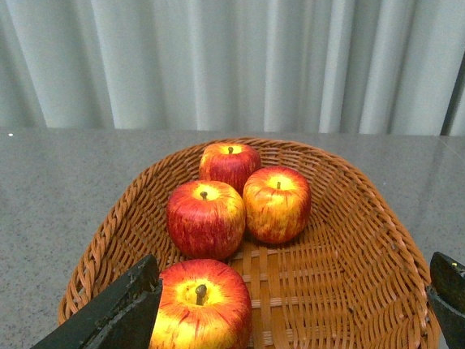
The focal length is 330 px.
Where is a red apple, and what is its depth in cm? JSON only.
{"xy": [204, 209], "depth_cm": 26.5}
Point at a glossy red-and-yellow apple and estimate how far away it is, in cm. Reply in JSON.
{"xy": [277, 192], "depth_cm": 29.2}
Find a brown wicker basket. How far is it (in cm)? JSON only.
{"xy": [342, 310], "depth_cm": 25.2}
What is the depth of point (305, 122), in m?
0.662
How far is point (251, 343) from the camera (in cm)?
23.0
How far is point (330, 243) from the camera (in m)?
0.322
